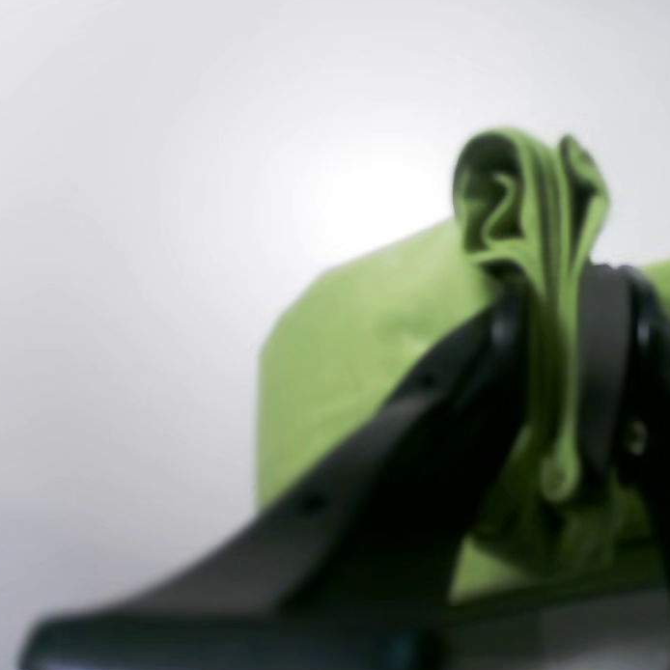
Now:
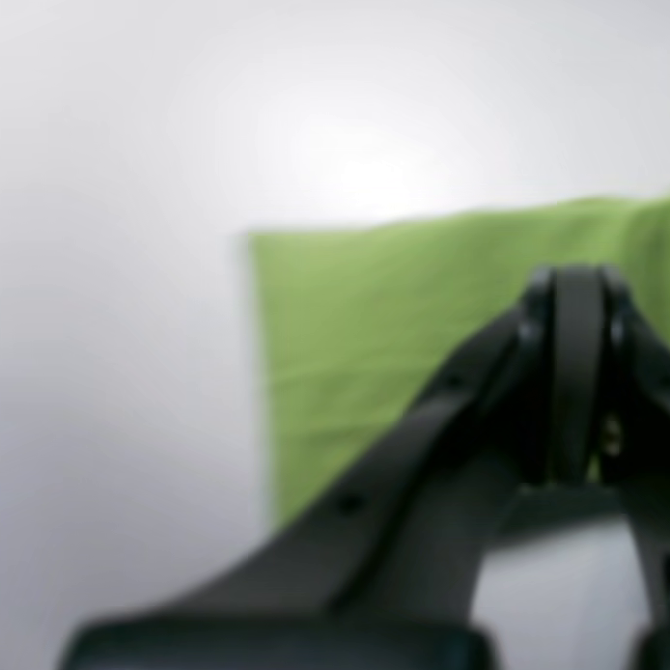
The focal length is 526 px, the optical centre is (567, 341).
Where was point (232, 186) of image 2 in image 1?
[272, 282]
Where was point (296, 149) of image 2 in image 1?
[336, 231]
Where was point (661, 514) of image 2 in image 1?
on the gripper
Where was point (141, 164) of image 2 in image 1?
[174, 272]
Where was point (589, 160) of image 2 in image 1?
[657, 197]
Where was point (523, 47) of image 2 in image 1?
[565, 87]
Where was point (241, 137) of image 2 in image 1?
[276, 228]
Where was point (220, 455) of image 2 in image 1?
hidden
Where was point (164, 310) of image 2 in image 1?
[216, 426]
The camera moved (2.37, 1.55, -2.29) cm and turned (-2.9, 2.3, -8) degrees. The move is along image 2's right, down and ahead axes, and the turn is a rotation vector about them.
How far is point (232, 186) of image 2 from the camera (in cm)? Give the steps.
In image 1: (272, 282)
Lens distortion: small
With the camera's turn undone = (272, 282) rotated by (2.9, -2.3, 8) degrees = (254, 210)
Disparity in y = 210 - 186 = 24 px
Pixels from centre = 210 - 341 = -131 px
Depth = (focal length × move down - pixels from centre × move ahead) / disparity = (526 × 1.55 - (-131) × (-2.29)) / 24 = (815.3 - 299.99) / 24 = 515.31 / 24 = 21.5 cm
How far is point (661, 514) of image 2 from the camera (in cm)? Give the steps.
In image 1: it moves with the camera, so can't triangulate
Depth by eye ≈ 8.5 cm
